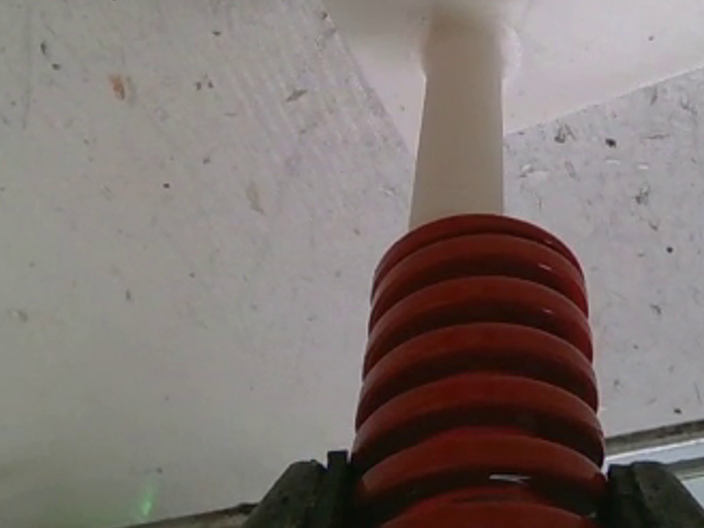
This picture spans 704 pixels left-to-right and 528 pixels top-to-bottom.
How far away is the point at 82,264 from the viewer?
0.23 meters

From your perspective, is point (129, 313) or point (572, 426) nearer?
point (572, 426)

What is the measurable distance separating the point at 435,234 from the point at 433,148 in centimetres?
3.5

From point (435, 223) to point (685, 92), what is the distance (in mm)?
92

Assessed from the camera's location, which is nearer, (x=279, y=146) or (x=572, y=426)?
(x=572, y=426)

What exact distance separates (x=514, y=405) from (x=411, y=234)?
1.17 inches

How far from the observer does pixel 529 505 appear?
8.1 centimetres

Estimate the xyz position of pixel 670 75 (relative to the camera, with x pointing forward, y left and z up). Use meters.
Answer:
(0.168, -0.067, 0.040)

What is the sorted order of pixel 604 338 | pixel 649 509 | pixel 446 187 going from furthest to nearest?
pixel 604 338
pixel 446 187
pixel 649 509

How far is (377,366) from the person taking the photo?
101 mm

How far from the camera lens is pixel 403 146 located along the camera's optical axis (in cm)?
19.0

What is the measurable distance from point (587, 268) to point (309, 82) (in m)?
0.08

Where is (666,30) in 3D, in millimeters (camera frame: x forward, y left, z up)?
(161, -64, 48)

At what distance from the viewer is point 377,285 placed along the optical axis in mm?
112

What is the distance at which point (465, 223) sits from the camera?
0.352 ft

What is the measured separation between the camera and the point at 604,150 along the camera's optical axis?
0.18 m

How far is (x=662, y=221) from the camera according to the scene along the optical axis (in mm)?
194

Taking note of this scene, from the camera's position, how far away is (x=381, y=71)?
0.18 metres

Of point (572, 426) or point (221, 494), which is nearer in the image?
point (572, 426)

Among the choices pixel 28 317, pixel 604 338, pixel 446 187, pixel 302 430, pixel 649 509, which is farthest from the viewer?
pixel 302 430

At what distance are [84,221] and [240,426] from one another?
0.09 metres

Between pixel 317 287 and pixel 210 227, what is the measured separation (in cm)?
3.2

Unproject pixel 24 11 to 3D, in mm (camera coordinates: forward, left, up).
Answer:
(182, 67, 53)
